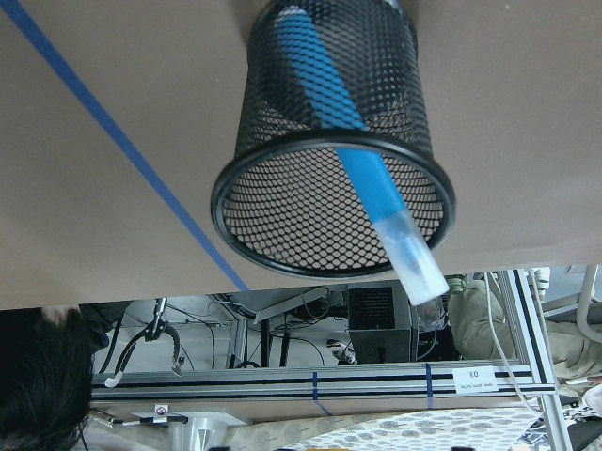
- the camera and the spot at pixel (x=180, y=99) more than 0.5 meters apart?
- nope
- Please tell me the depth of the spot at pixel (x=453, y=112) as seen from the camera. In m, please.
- around 0.243 meters
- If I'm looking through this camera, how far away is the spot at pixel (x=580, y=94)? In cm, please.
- around 22.9 centimeters
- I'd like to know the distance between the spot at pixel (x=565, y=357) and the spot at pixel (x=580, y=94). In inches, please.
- around 60.9 inches
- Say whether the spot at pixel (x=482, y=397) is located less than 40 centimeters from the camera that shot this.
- nope
